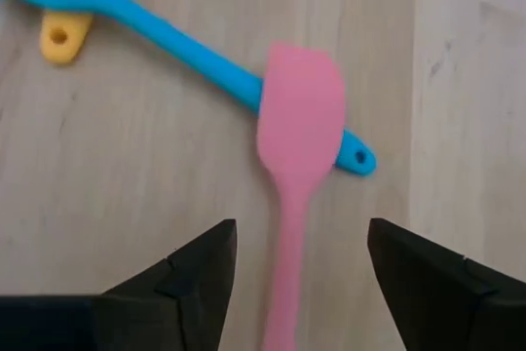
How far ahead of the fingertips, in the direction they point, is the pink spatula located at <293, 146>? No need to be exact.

Only counting the approach direction, the pink spatula located at <293, 146> is forward of the fingertip plane by 4 cm.

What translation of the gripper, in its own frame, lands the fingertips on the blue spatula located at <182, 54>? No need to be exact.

I can touch the blue spatula located at <182, 54> with my fingertips by moving 5 cm to the left, 6 cm up and 5 cm forward.

